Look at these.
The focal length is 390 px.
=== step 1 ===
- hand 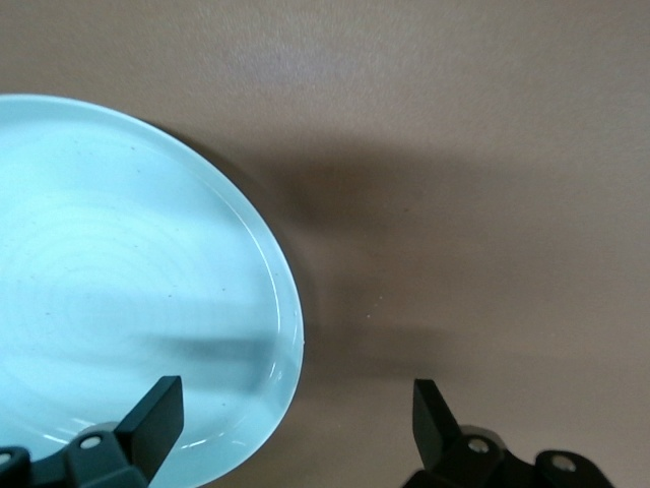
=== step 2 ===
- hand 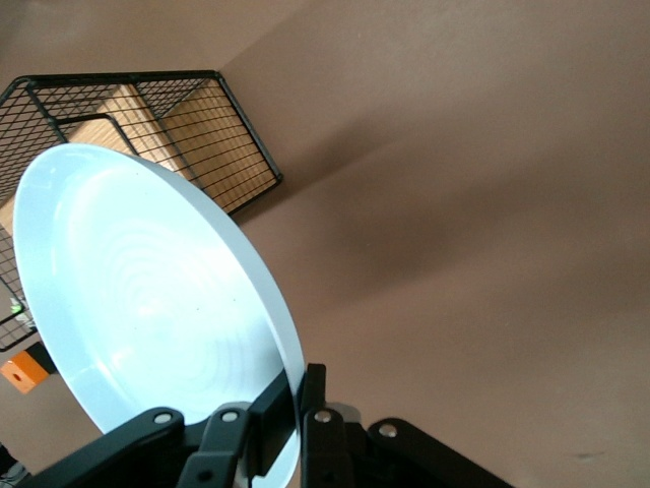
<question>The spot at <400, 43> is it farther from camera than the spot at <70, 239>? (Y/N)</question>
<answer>Y.</answer>
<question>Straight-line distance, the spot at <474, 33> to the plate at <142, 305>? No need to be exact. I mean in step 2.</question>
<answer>Just about 39 centimetres.</answer>
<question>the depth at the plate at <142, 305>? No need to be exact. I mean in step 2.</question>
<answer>Approximately 20 centimetres.</answer>
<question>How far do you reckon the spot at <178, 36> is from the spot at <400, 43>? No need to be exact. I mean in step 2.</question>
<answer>Best guess: 28 centimetres.</answer>
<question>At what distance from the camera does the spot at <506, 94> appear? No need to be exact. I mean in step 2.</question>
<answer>The spot at <506, 94> sits about 40 centimetres away.</answer>
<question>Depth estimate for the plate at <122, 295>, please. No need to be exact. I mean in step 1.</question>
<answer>Somewhere near 17 centimetres.</answer>
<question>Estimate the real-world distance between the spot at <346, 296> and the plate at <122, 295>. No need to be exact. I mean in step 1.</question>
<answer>Around 10 centimetres, point to point.</answer>
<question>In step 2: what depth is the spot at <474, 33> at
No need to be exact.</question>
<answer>It's roughly 39 centimetres from the lens.</answer>
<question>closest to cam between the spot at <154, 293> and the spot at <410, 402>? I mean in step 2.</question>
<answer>Going with the spot at <154, 293>.</answer>
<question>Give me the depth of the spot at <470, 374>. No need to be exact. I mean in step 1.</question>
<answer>Depth: 19 centimetres.</answer>
